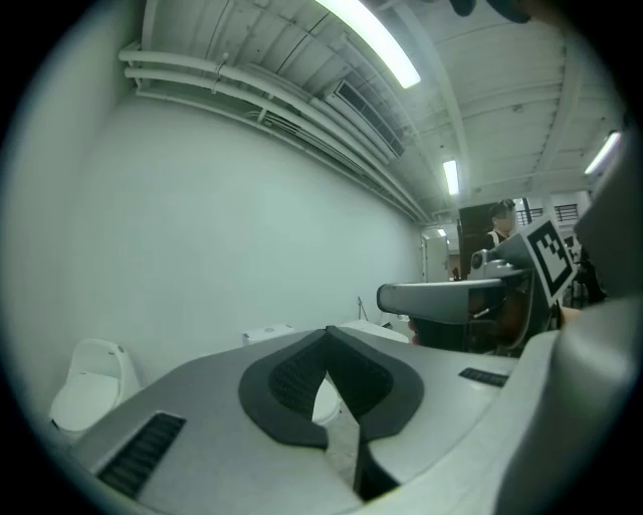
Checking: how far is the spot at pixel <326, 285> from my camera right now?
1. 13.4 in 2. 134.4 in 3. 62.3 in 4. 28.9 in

3

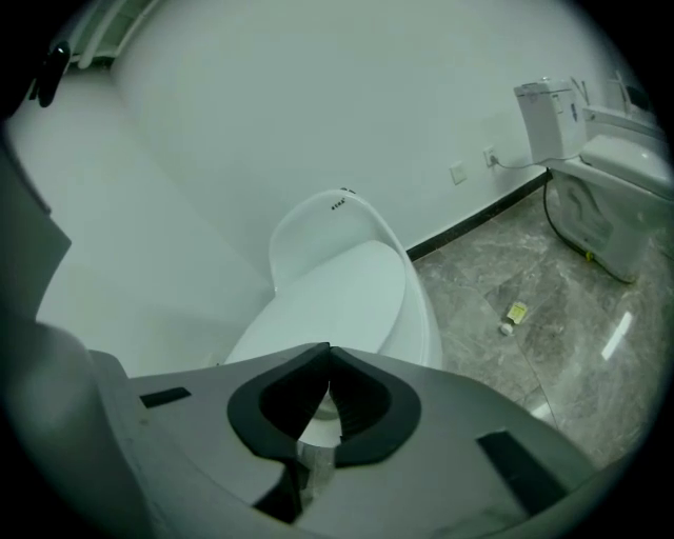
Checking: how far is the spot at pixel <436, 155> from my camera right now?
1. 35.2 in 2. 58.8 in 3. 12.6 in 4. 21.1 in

4

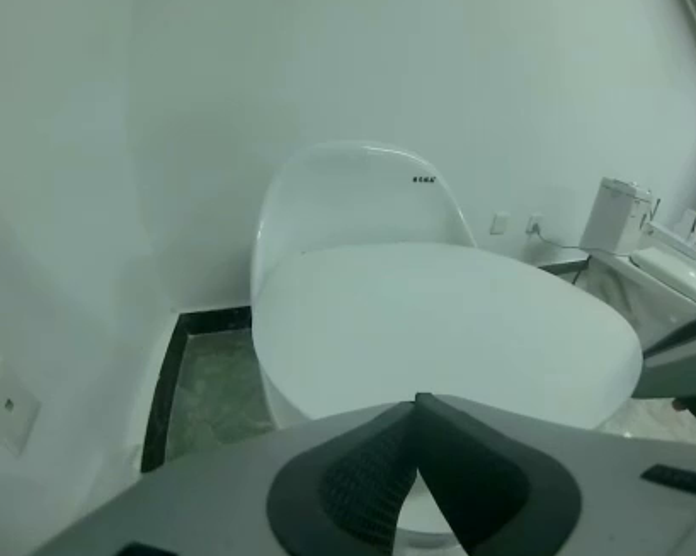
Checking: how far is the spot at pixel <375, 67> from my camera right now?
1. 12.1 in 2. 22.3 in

2

